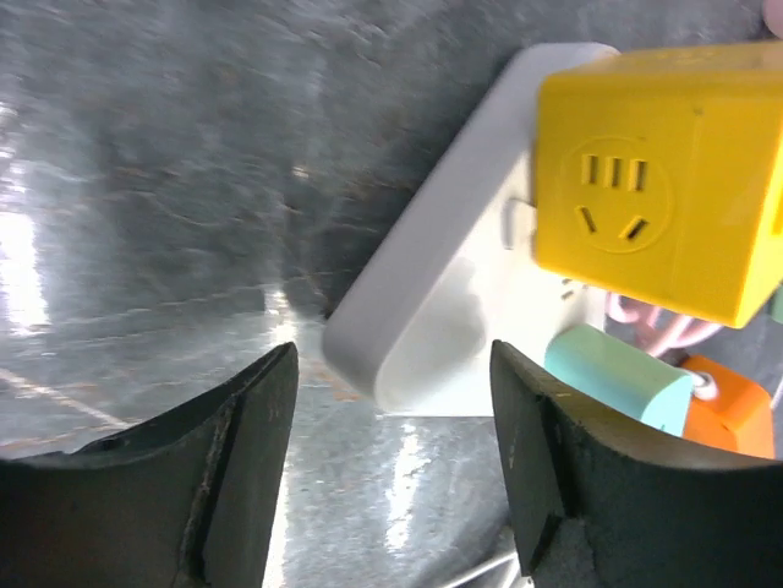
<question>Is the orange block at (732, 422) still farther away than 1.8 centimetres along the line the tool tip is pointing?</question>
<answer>yes</answer>
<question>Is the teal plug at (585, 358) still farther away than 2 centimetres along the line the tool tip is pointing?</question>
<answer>no</answer>
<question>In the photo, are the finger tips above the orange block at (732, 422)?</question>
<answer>yes</answer>
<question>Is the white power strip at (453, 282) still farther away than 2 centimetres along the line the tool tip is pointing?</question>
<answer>no</answer>
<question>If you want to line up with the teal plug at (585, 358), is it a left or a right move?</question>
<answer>right</answer>
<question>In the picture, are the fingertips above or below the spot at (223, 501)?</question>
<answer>above</answer>
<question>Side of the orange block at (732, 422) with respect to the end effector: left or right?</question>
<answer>right</answer>
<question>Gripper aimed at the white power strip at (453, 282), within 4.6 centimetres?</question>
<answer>yes</answer>
